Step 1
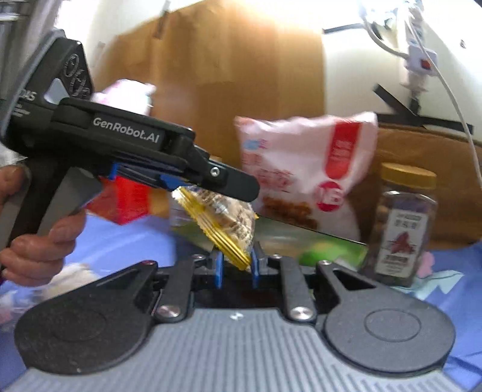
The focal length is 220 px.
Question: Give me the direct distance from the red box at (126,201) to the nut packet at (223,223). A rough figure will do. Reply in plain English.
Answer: The estimated distance from the nut packet at (223,223) to the red box at (126,201) is 405mm.

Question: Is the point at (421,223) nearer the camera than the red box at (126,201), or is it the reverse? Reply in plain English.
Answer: From the camera's viewpoint, the closer of the point at (421,223) and the red box at (126,201) is the point at (421,223).

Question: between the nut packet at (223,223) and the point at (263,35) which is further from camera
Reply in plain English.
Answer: Comparing how far the nut packet at (223,223) and the point at (263,35) are from the camera, the farther is the point at (263,35).

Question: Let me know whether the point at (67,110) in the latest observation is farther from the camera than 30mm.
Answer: Yes.

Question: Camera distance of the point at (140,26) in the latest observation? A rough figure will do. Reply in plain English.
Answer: The distance between the lens and the point at (140,26) in the latest observation is 470mm.

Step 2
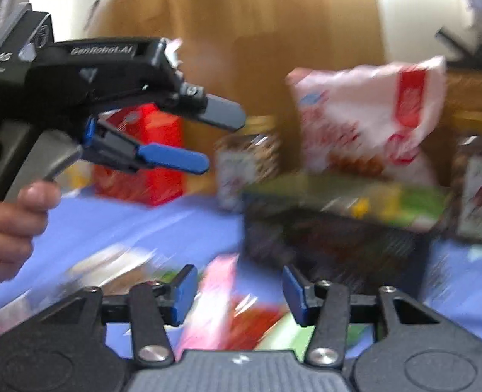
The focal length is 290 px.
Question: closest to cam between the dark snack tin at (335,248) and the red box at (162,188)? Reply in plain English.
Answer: When the dark snack tin at (335,248) and the red box at (162,188) are compared by distance to the camera, the closer is the dark snack tin.

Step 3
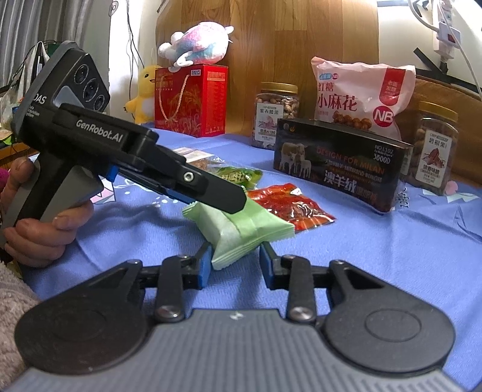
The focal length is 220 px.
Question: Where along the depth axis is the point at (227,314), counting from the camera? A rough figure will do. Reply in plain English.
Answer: Along the camera's viewing axis, the point at (227,314) is 54mm out.

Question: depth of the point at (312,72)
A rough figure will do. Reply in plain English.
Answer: From where the picture was taken, the point at (312,72) is about 458mm away.

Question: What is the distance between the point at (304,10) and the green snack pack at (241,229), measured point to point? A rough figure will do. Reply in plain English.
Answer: The real-world distance between the point at (304,10) and the green snack pack at (241,229) is approximately 557mm.

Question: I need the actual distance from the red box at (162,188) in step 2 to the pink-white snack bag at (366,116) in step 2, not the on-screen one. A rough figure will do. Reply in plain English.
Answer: The distance of the red box at (162,188) in step 2 from the pink-white snack bag at (366,116) in step 2 is about 382mm.

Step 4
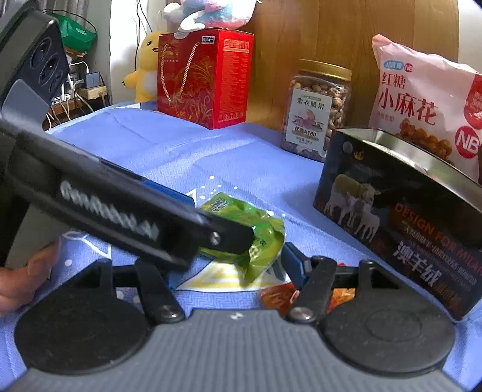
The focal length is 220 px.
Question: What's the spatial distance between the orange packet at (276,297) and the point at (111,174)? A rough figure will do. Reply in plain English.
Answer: The distance separating the orange packet at (276,297) and the point at (111,174) is roughly 118mm.

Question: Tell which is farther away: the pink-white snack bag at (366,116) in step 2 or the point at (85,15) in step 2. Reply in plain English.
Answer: Depth comparison of the pink-white snack bag at (366,116) in step 2 and the point at (85,15) in step 2: the farther is the point at (85,15) in step 2.

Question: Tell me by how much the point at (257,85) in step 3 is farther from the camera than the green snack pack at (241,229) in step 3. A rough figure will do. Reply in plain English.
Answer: Along the depth axis, the point at (257,85) in step 3 lies beyond the green snack pack at (241,229) in step 3 by 414mm.

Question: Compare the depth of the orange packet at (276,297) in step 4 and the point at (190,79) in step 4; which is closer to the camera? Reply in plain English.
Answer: Comparing the orange packet at (276,297) in step 4 and the point at (190,79) in step 4, the smaller distance from the camera belongs to the orange packet at (276,297) in step 4.

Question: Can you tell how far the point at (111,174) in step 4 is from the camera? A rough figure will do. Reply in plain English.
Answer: The camera is separated from the point at (111,174) in step 4 by 63mm.

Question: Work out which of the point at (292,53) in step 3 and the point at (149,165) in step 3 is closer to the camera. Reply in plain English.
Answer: When the point at (292,53) in step 3 and the point at (149,165) in step 3 are compared by distance to the camera, the closer is the point at (149,165) in step 3.

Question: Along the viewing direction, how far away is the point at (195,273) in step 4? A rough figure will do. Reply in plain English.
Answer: The estimated depth of the point at (195,273) in step 4 from the camera is 147mm.

